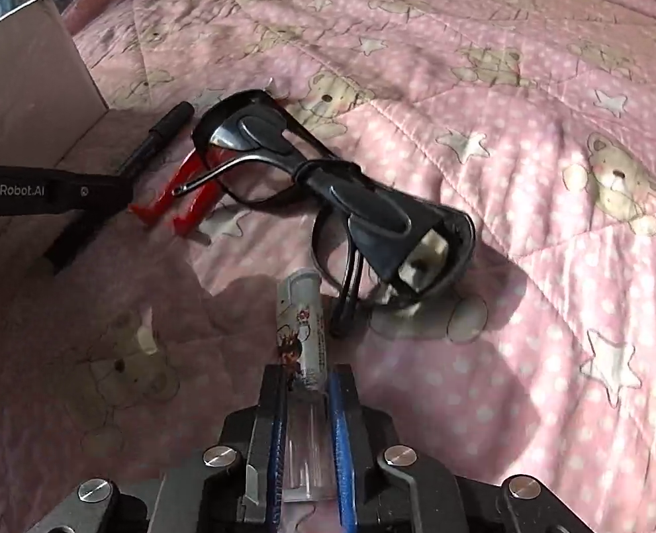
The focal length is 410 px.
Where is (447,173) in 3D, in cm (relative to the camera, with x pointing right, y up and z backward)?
(5.7, 4.4, -18.3)

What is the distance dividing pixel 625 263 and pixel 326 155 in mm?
147

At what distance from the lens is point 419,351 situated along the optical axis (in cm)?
13.6

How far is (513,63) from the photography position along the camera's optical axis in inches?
9.34

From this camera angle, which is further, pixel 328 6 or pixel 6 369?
pixel 328 6

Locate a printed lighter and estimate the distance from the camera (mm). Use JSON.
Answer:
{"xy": [304, 342], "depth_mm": 122}

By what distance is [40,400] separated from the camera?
0.143m

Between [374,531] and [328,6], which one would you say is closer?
[374,531]

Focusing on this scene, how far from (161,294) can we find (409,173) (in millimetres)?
125

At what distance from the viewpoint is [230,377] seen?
14.0 centimetres

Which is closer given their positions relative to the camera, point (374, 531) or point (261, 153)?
point (374, 531)

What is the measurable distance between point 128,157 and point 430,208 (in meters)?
0.177

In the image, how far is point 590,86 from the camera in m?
0.215

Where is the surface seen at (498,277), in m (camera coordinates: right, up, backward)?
(0.066, -0.004, -0.149)

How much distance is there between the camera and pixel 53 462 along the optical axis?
12.5cm

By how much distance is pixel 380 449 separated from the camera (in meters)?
0.082

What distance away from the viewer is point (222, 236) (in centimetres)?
18.0

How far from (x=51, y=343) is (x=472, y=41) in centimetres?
33.3
